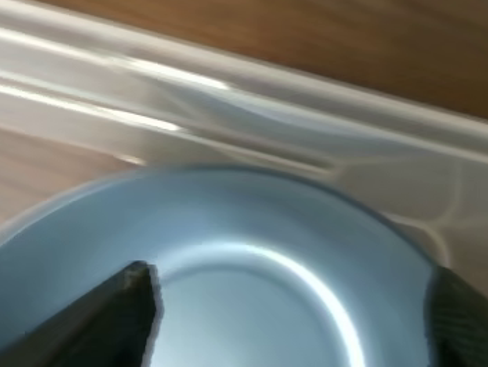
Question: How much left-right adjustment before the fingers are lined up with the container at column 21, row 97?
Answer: That's 12.7 cm to the left.

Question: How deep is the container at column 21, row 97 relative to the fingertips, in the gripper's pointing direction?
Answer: That'd be 12.9 cm.

